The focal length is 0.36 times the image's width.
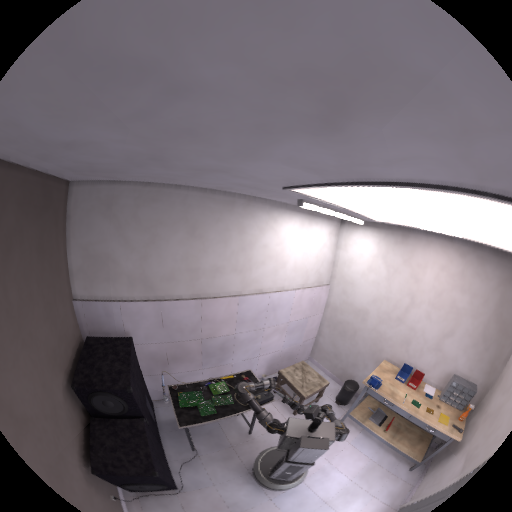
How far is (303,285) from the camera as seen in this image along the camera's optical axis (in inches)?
98.10

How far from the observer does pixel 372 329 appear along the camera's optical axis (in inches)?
81.38

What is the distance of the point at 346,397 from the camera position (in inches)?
74.71

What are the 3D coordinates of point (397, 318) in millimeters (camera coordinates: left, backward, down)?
(-1767, -1772, 781)

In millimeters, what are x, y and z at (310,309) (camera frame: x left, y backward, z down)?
(-823, -2661, 808)

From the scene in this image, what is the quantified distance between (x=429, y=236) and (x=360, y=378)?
218.9 centimetres

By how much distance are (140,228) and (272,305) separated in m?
1.700

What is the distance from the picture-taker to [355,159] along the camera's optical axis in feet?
1.567

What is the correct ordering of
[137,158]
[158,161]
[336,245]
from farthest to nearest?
[336,245] → [158,161] → [137,158]

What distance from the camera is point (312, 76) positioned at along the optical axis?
18.4cm

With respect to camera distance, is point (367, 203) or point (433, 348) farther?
point (433, 348)

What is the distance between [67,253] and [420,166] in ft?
7.350

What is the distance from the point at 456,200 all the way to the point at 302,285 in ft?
7.145

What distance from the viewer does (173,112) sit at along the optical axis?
1.054ft

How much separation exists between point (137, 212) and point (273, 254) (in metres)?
1.473

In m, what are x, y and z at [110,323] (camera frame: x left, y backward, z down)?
(1.390, -1.322, 0.645)

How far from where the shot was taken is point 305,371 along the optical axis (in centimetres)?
217.0

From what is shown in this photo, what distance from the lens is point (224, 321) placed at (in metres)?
1.953

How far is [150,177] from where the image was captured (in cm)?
112.3

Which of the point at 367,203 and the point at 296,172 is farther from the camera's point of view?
the point at 367,203

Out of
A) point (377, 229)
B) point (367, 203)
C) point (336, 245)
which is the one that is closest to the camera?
point (367, 203)

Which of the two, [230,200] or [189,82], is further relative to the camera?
[230,200]

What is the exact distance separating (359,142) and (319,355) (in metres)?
3.325
